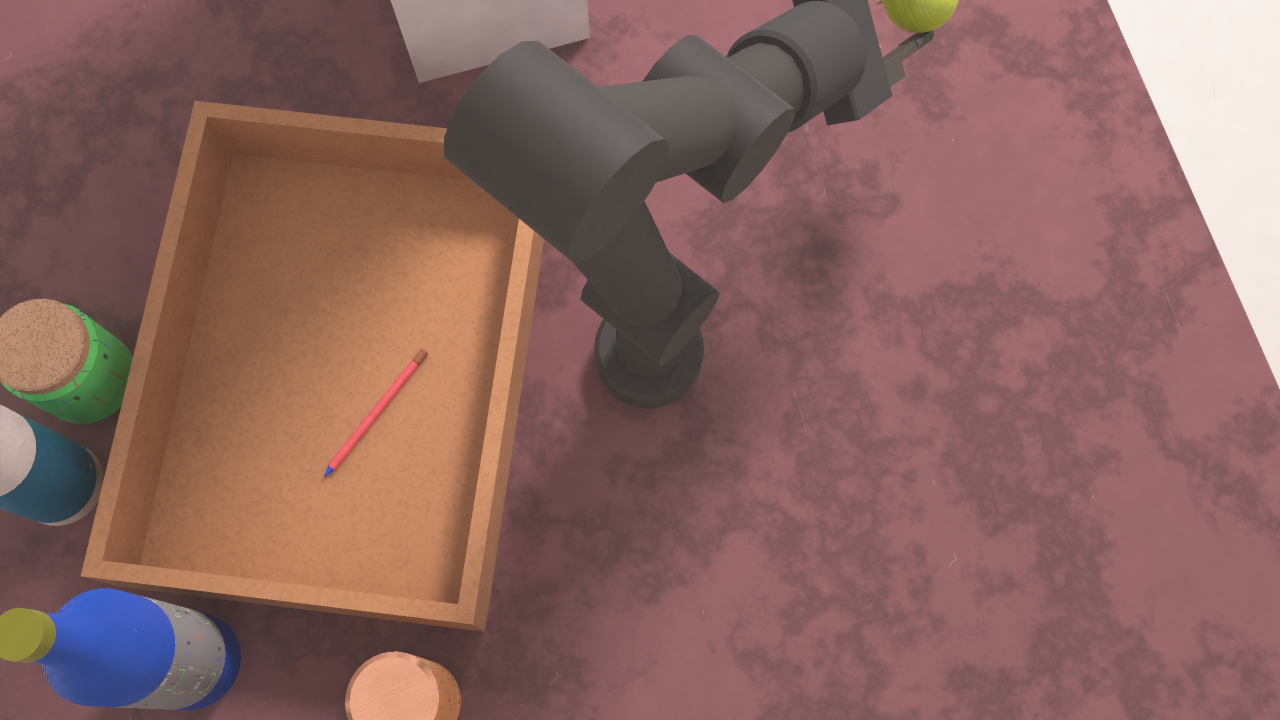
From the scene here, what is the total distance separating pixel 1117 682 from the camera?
1.017m

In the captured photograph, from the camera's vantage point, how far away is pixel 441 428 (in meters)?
1.072

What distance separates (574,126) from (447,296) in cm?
57.5

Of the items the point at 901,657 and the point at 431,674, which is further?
the point at 901,657

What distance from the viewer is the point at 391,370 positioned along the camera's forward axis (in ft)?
3.562

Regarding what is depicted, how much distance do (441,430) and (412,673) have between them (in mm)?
235

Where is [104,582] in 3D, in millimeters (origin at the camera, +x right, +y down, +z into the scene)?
(-422, 175, 1008)

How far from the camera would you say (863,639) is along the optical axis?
102.6 centimetres

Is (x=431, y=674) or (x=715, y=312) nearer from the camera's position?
(x=431, y=674)

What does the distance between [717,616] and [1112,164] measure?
1.756 ft

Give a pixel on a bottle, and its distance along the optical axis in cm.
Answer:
(125,651), 82.0 cm

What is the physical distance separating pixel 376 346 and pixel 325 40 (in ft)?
0.990

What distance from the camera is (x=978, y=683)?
1017mm

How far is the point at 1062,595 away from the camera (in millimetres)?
1036

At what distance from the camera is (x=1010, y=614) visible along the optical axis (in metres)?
1.032

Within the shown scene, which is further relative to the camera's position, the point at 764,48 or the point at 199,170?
the point at 199,170

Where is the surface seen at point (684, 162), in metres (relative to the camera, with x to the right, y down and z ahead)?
(0.023, -0.104, 0.672)

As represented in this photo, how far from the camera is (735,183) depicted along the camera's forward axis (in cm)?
76.1
